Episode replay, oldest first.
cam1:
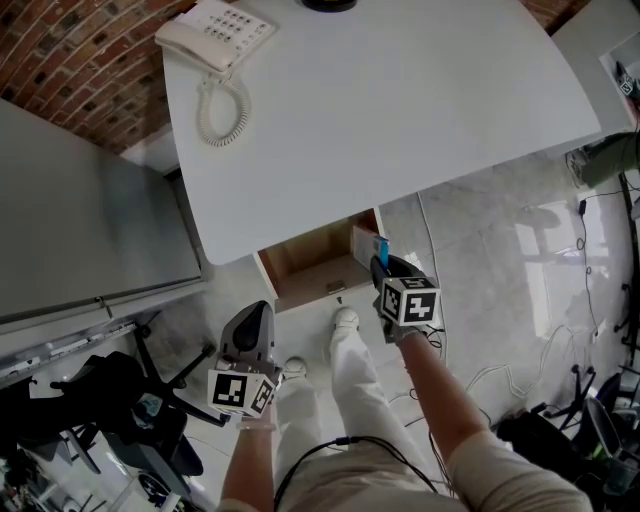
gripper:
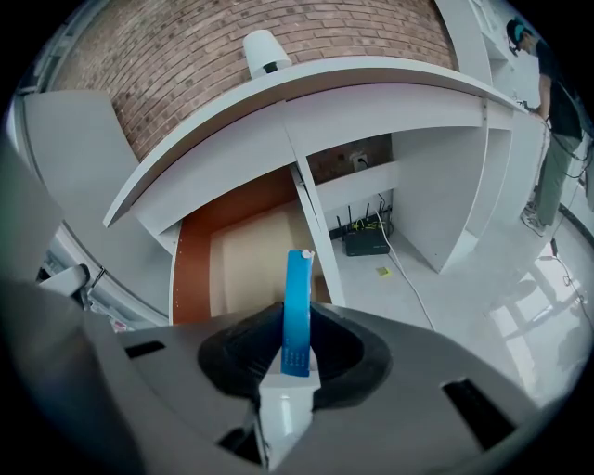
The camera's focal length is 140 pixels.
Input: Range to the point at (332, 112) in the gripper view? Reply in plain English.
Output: The depth of the point at (332, 112) in the gripper view is 0.133 meters.
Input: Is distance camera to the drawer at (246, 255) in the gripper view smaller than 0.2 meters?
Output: No
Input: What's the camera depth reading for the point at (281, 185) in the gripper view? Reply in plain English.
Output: The point at (281, 185) in the gripper view sits 0.292 meters from the camera.
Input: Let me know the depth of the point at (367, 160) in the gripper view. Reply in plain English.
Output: The point at (367, 160) in the gripper view lies at roughly 0.673 meters from the camera.
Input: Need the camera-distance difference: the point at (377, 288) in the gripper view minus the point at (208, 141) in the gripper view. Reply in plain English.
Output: Behind the point at (208, 141) in the gripper view, at a greater camera distance, sits the point at (377, 288) in the gripper view, by 0.463 meters.
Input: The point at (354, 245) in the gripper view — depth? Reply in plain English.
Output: The depth of the point at (354, 245) in the gripper view is 0.791 meters.
